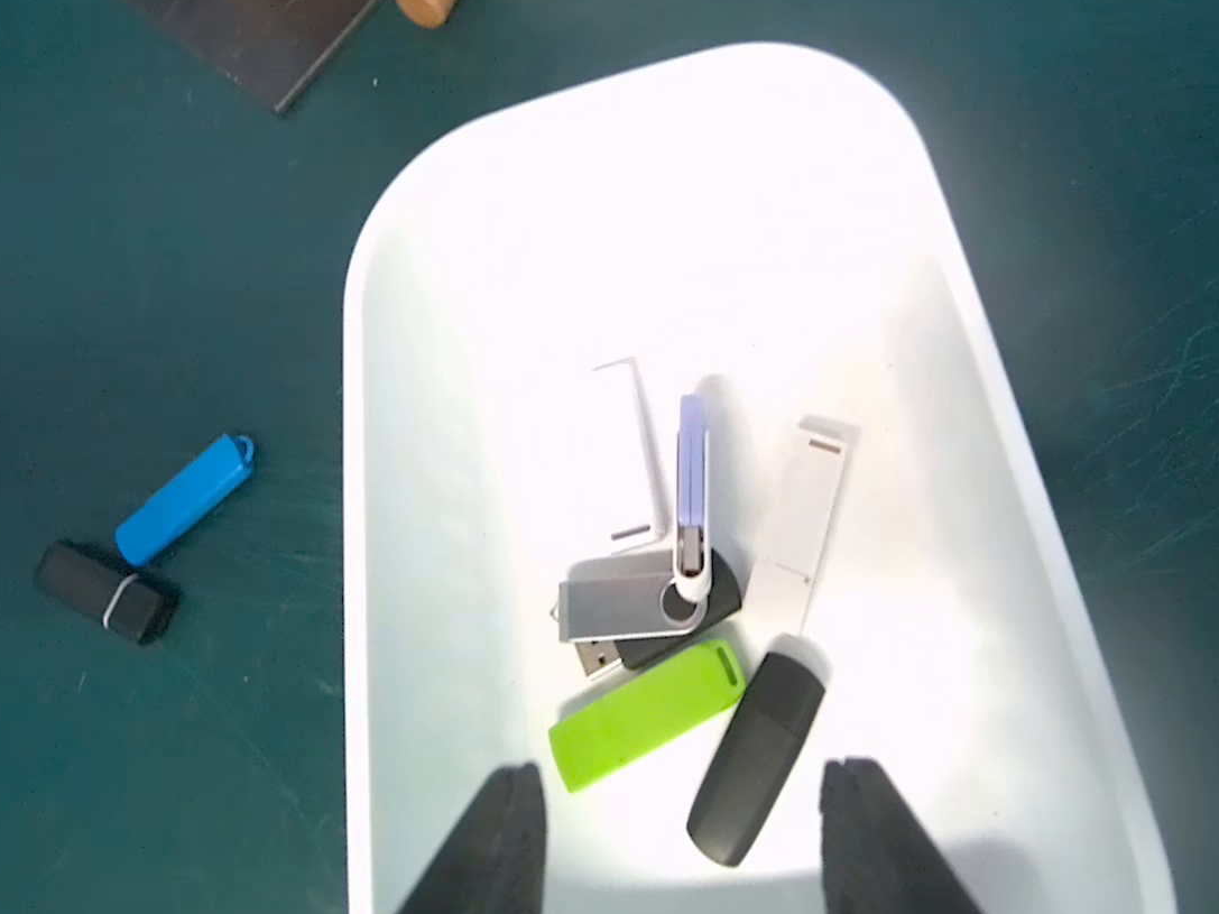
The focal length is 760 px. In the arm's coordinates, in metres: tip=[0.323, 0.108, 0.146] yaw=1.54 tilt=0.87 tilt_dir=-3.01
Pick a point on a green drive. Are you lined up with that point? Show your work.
Green drive: at (644, 714)
Where the gripper would land, going straight down: (750, 778)
Offset right in the picture: about -0.031 m
Offset up in the picture: about 0.016 m
Picture right, in the arm's axes = (cos(yaw), sin(yaw)) = (cos(1.54), sin(1.54)) = (0.031, 1.000)
Picture up, in the arm's axes = (-sin(yaw), cos(yaw)) = (-1.000, 0.031)
Move = offset right * picture right + offset up * picture up = -0.031 * (0.031, 1.000) + 0.016 * (-1.000, 0.031) = (-0.017, -0.031) m
Target = tip + move = (0.323, 0.108) + (-0.017, -0.031) = (0.306, 0.077) m
Distance to move = sqrt((-0.017)^2 + (-0.031)^2) = 0.035 m
Lined up (within 0.02 m)? 0.035 >= 0.02, so no
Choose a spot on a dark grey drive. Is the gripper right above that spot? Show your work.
Dark grey drive: at (753, 759)
Where the gripper would land, going straight down: (750, 778)
Offset right in the picture: about 0.002 m
Offset up in the picture: about 0.005 m
Picture right, in the arm's axes = (cos(yaw), sin(yaw)) = (cos(1.54), sin(1.54)) = (0.031, 1.000)
Picture up, in the arm's axes = (-sin(yaw), cos(yaw)) = (-1.000, 0.031)
Move = offset right * picture right + offset up * picture up = 0.002 * (0.031, 1.000) + 0.005 * (-1.000, 0.031) = (-0.005, 0.002) m
Target = tip + move = (0.323, 0.108) + (-0.005, 0.002) = (0.318, 0.110) m
Distance to move = sqrt((-0.005)^2 + 0.002^2) = 0.005 m
Lined up (within 0.02 m)? 0.005 < 0.02, so yes
